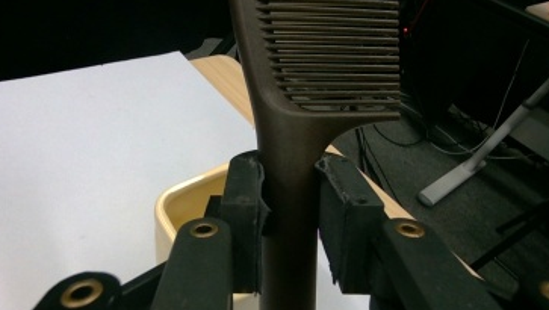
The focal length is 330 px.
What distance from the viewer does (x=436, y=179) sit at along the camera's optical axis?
1478 mm

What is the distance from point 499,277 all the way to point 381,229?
4.522 ft

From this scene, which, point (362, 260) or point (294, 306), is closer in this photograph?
point (362, 260)

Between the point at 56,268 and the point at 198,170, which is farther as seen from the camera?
the point at 198,170

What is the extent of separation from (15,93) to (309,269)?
1.431 feet

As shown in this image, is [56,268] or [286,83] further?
[56,268]

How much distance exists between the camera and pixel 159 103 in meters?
0.422

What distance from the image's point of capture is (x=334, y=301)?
288 millimetres

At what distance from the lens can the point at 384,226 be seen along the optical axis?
0.071 metres

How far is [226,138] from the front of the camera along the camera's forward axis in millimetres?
405

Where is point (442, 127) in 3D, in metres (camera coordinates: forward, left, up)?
(1.741, -0.871, 0.141)

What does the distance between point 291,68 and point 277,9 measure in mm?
16

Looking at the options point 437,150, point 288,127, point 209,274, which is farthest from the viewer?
point 437,150

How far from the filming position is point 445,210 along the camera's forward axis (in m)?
1.350

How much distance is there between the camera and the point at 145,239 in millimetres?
289

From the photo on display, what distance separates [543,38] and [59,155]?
955mm

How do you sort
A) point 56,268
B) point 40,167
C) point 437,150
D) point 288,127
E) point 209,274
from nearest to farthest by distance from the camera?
point 209,274
point 288,127
point 56,268
point 40,167
point 437,150

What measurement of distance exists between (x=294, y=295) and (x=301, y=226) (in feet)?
0.072

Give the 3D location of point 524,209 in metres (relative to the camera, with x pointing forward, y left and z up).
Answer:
(1.465, -1.088, -0.238)

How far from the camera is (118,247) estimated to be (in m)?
0.278

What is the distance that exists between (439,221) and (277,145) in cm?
139.5

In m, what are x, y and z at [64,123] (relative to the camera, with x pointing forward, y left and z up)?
(0.361, 0.238, 0.036)

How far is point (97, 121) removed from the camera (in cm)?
37.6
